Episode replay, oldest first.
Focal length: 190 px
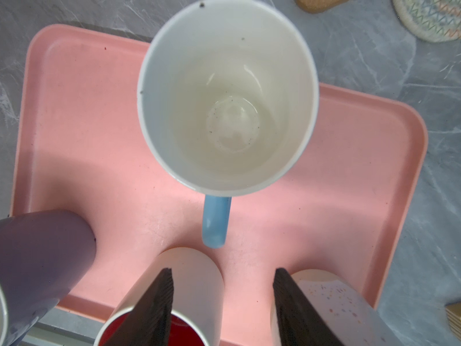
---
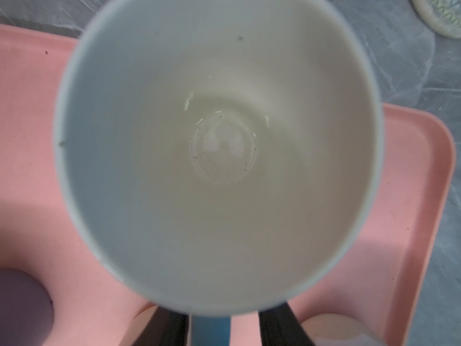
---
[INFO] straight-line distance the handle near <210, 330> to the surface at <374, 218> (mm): 158
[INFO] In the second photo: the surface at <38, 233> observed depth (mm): 155
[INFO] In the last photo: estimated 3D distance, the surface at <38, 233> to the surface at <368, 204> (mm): 221
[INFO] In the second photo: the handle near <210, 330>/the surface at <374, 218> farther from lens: surface at <374, 218>
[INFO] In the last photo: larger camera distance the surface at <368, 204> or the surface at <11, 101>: surface at <11, 101>
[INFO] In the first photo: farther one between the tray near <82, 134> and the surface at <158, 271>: tray near <82, 134>
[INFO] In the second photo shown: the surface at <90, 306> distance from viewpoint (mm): 164
